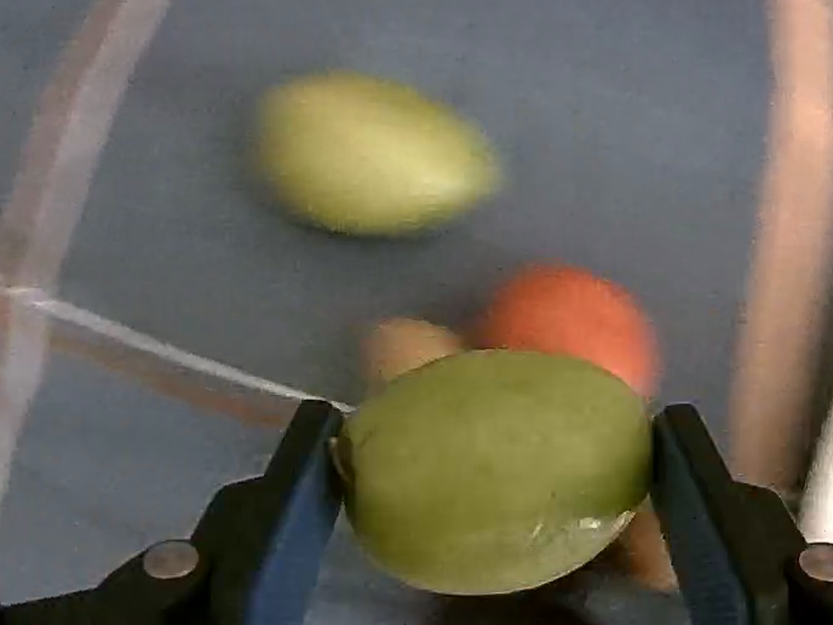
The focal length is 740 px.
1. Do you know how wide the green fruit at (492,470) is (meters)? Tell me briefly.
Around 0.046 m across.
2. How far away does the green fruit at (492,470) sit from the point where this was shot (meters)? Answer in a sentence.
It's roughly 0.100 m from the lens.
